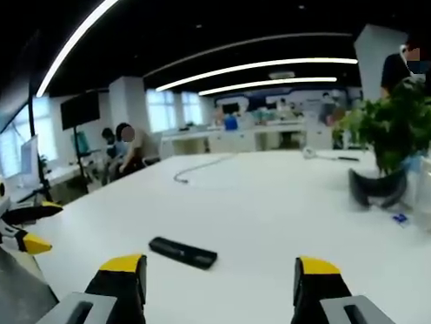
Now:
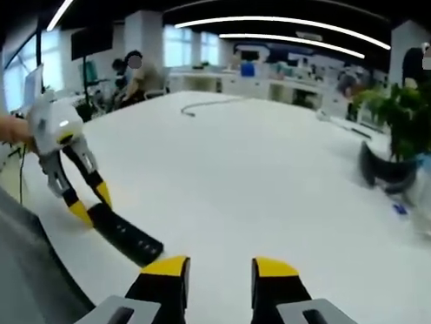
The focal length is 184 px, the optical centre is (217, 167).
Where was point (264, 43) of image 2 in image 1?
[242, 93]
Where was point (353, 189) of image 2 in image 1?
[349, 215]
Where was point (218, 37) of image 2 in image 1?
[198, 95]
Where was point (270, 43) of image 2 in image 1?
[247, 91]
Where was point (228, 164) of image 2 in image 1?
[228, 223]
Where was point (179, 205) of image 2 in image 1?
[188, 268]
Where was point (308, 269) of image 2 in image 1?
hidden
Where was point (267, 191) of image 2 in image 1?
[267, 240]
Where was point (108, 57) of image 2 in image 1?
[97, 127]
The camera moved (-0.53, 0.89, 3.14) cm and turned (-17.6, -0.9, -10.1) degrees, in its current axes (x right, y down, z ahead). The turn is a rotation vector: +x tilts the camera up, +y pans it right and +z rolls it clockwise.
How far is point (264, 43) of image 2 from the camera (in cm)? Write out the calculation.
Match in image 1: (242, 93)
Lens distortion: too large to triangulate
Depth by eye: about 407.6 cm
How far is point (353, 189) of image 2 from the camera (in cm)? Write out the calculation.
Match in image 1: (349, 215)
Lens distortion: too large to triangulate
Depth by eye: about 32.9 cm
